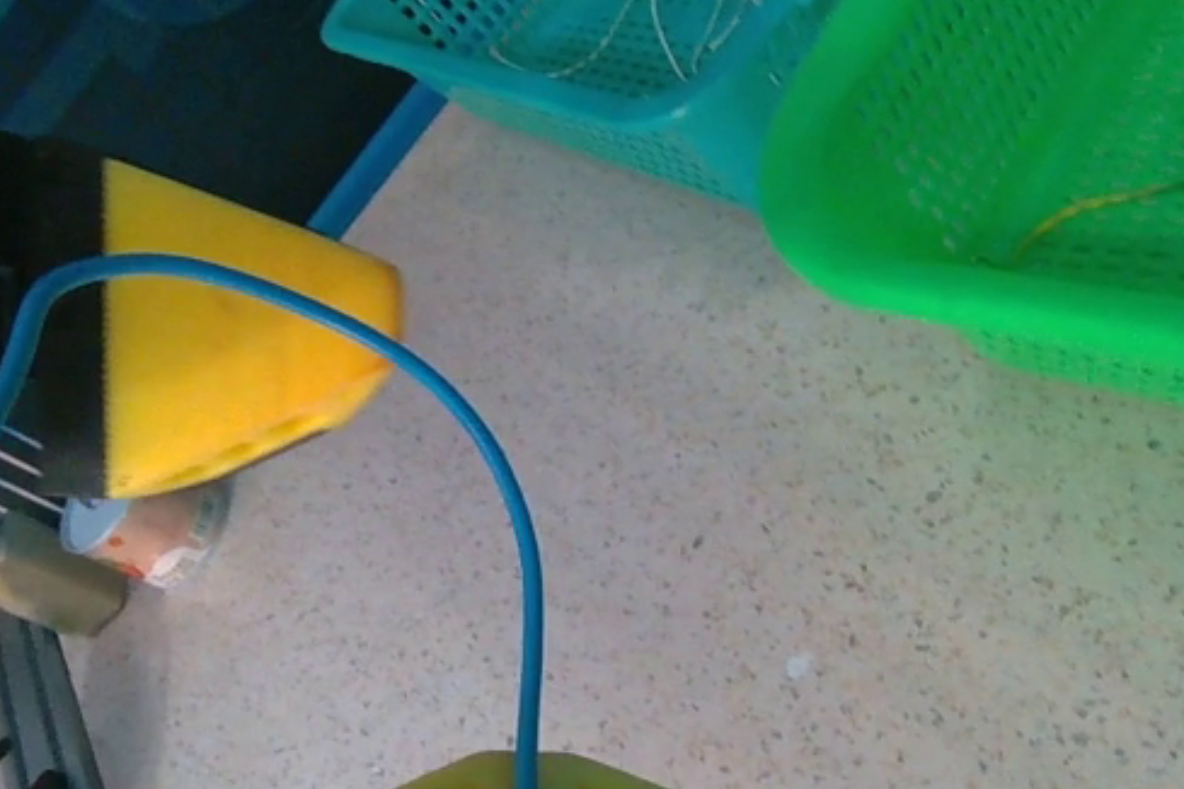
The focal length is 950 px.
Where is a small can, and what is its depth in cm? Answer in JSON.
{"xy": [156, 538], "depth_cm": 53.4}
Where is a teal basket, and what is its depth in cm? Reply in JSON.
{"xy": [623, 10], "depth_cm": 55.4}
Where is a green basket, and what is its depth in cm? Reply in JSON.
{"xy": [1059, 35], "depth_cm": 33.2}
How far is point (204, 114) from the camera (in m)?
0.650
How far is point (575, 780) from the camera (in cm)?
8.3
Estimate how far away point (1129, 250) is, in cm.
30.2
